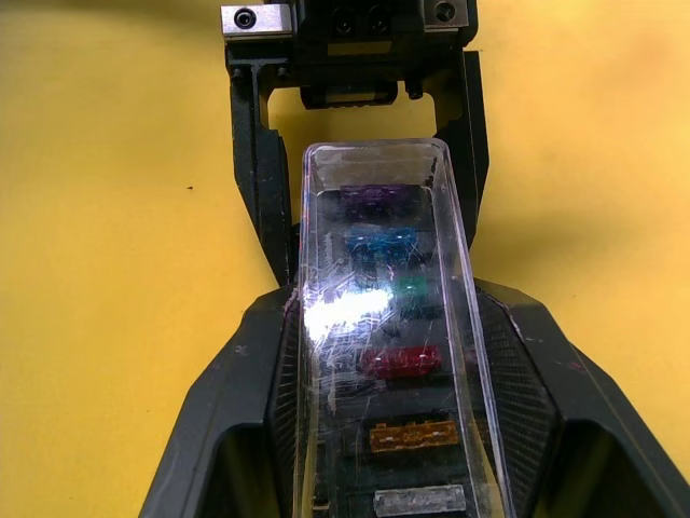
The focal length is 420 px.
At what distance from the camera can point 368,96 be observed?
15.4cm

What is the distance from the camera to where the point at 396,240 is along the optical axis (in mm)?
101

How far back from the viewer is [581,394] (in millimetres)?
60

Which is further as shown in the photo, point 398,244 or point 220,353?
point 398,244

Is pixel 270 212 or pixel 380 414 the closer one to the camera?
pixel 380 414

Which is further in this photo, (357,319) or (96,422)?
(96,422)

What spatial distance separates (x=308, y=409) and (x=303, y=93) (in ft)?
0.374

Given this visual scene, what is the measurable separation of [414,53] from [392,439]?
10.7cm

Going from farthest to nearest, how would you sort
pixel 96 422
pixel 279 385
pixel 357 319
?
pixel 96 422 > pixel 357 319 > pixel 279 385

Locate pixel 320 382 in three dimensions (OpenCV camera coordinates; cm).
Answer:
(-0.5, 2.6, 8.5)

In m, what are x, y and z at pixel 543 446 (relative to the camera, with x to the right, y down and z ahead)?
(0.029, 0.027, 0.060)

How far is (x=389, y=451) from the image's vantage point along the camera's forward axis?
7.9cm

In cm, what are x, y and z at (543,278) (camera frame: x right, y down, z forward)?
(6.9, 0.9, 14.6)

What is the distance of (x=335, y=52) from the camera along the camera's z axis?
0.122m

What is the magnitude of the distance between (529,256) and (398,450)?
0.096 m

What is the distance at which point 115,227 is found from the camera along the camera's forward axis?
14.1cm

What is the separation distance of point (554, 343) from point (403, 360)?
0.030 metres

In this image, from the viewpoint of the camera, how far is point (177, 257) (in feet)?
0.452

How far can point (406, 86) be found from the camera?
15.0cm

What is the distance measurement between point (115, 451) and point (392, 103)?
0.500ft

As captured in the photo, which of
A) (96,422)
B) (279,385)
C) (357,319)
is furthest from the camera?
(96,422)

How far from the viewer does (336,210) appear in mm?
105

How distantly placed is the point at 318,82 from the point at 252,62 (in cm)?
2.6
